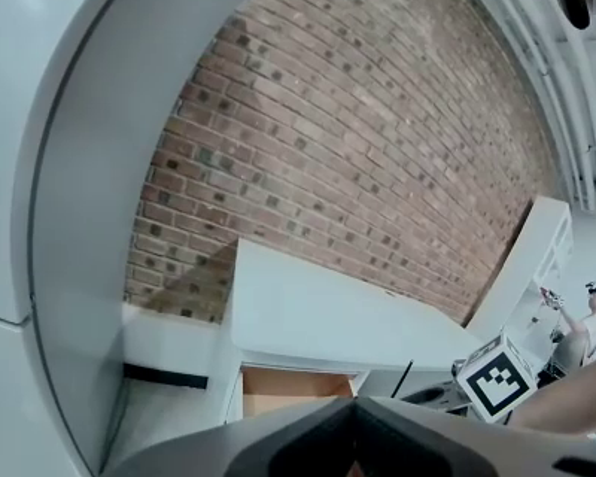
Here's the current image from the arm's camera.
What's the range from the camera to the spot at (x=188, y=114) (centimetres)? 67.4 cm
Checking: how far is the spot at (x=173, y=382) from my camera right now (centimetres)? 84.1 cm
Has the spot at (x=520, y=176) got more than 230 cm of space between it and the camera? no
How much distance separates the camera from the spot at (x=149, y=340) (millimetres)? 801 mm
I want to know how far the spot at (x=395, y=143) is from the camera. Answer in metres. 0.831 m
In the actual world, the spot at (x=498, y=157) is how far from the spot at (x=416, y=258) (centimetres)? 77.3 cm
